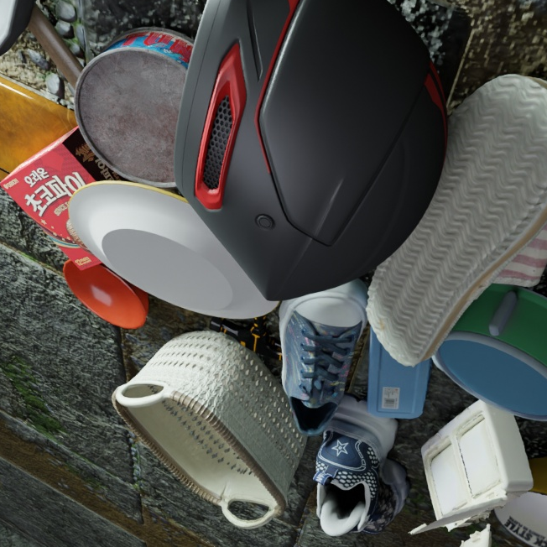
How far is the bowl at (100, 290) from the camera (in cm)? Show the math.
Opposite edges: (63, 266), (146, 320)
Real size across the view ≈ 12.3 cm
Size in the image = √((146 − 63)² + (320 − 266)²) = 99 px
Focal length ≈ 770 px
Distance = focal length × real size / size in the image = 770 × 12.3 / 99 = 95.7 cm
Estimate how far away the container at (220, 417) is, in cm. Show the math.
Opposite edges: (148, 360), (285, 505)
Real size across the view ≈ 25.0 cm
Size in the image = √((285 − 148)² + (505 − 360)²) = 199 px
Distance = focal length × real size / size in the image = 770 × 25.0 / 199 = 96.7 cm
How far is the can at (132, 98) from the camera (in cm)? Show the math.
Opposite edges: (141, 27), (141, 183)
Real size across the view ≈ 13.2 cm
Size in the image = 183 − 27 = 156 px
Distance = focal length × real size / size in the image = 770 × 13.2 / 156 = 65.2 cm
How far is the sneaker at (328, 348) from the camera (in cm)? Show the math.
Opposite edges: (320, 291), (320, 434)
Real size across the view ≈ 14.6 cm
Size in the image = 434 − 291 = 143 px
Distance = focal length × real size / size in the image = 770 × 14.6 / 143 = 78.6 cm
